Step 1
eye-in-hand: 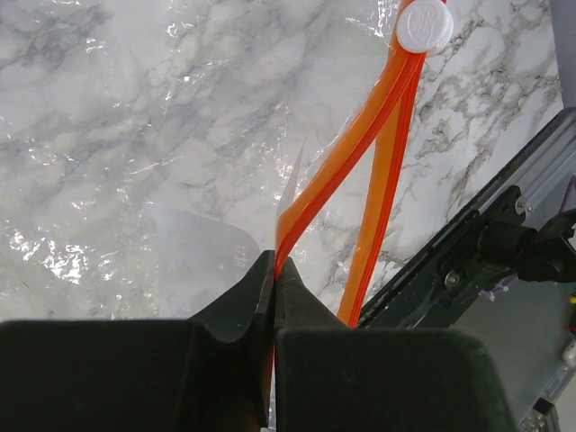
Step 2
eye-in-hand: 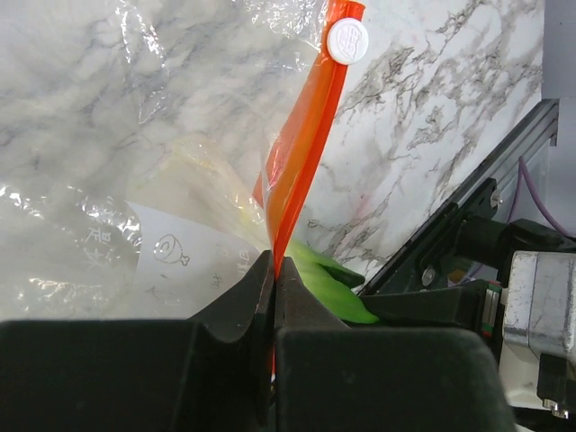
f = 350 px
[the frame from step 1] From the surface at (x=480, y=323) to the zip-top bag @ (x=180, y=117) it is 549 mm.
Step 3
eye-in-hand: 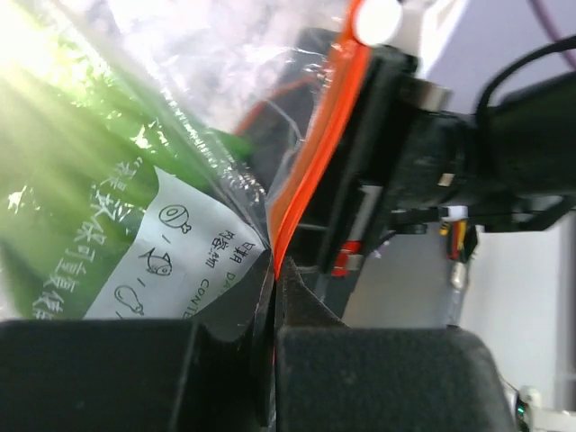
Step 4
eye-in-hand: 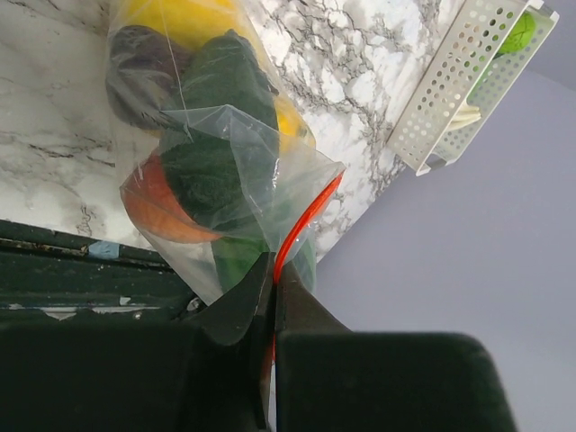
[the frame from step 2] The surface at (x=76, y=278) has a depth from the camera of 221 mm.
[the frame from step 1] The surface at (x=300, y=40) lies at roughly 327 mm from the camera.
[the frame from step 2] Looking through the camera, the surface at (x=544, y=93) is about 584 mm away.
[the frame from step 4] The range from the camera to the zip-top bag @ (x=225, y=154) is 160 mm.
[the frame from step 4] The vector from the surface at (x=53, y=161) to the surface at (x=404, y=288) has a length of 729 mm.
